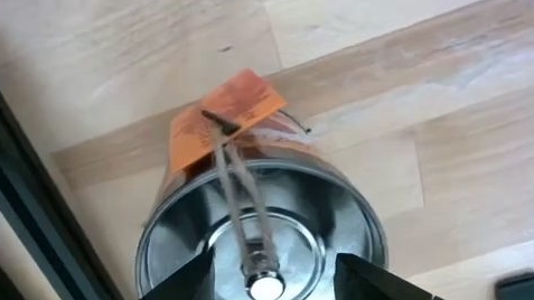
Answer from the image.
**Question:** How far must the arm move sideways so the gripper is aligned with the orange tag? (in mm)
**Answer:** 7 mm left

**Question:** Still short of the orange tag after the jaws advance 70 mm straight ahead? Return a boolean.
**Answer:** false

**Question:** Self-check: in my camera frame, up or down to aim at the orange tag?
**Answer:** up

